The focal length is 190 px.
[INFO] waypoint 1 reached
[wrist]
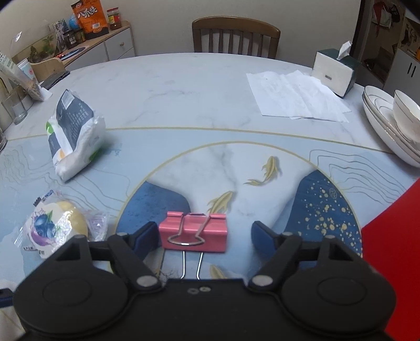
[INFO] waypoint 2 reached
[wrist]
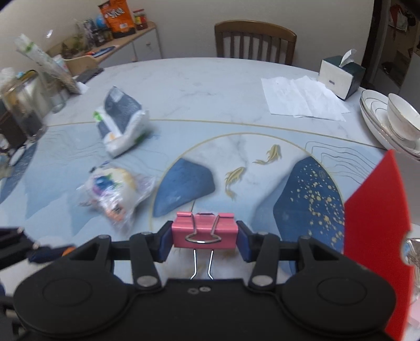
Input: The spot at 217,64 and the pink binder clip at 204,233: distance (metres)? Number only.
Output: 0.476
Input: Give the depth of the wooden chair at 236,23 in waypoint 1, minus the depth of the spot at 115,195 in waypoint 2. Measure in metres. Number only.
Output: 0.551
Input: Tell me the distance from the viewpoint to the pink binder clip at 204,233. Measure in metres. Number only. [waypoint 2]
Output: 0.128
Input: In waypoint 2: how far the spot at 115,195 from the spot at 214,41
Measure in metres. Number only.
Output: 1.128
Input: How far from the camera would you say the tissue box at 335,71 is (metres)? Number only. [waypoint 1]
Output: 0.282
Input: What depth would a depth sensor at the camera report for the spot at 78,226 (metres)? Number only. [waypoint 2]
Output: 0.220
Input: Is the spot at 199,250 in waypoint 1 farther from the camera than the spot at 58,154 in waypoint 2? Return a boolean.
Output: False
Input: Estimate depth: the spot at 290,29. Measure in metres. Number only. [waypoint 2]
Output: 0.773
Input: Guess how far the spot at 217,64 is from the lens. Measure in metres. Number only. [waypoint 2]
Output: 0.457
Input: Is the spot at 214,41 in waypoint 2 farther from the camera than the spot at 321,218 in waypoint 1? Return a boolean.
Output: True
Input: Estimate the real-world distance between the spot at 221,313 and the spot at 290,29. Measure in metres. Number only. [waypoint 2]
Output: 1.234
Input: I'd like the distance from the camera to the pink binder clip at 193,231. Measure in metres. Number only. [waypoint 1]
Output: 0.139
